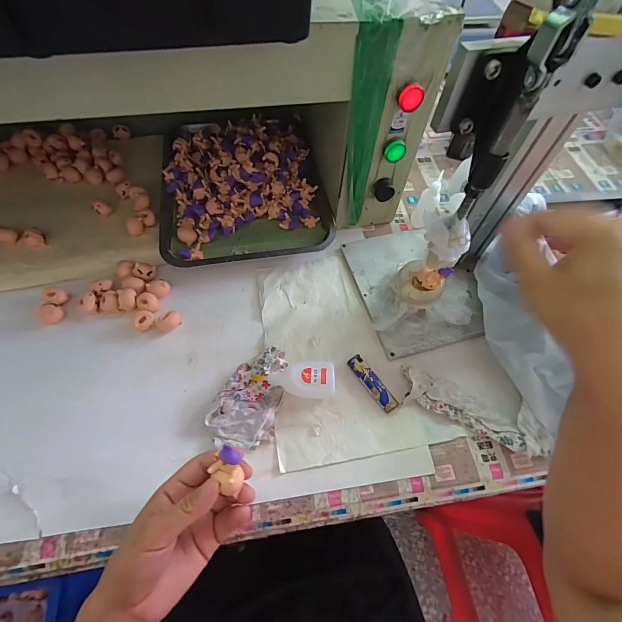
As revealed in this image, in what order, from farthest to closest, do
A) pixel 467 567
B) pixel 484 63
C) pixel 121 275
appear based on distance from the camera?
pixel 467 567
pixel 121 275
pixel 484 63

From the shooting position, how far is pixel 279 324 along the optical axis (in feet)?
1.518

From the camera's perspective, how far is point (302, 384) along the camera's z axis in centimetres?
39.5

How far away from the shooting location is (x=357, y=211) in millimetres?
524

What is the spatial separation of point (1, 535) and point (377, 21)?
620 mm

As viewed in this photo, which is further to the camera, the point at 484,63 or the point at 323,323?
the point at 323,323

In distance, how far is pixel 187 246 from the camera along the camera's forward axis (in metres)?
0.499

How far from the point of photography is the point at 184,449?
0.371 meters

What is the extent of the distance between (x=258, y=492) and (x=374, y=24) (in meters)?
0.489

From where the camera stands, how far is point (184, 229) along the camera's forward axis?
0.506m

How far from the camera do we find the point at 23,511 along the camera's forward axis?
33.7 centimetres

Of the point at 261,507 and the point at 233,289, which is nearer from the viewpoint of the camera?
the point at 261,507

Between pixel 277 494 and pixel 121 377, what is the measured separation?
242mm

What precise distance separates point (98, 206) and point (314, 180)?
35.3 centimetres

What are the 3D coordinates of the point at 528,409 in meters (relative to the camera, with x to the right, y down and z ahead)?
(0.261, 0.118, 0.398)

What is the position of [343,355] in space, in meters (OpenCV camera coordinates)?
(0.043, 0.059, 0.441)

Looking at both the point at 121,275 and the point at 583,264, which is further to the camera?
the point at 121,275

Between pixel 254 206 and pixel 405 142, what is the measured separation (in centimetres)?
24.3

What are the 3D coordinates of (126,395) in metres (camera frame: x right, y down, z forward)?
(-0.231, 0.106, 0.414)

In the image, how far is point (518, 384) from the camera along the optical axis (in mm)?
405

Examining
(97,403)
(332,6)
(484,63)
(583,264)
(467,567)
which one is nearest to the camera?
(583,264)

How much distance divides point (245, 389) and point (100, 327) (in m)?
0.222

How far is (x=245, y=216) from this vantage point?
1.728 ft
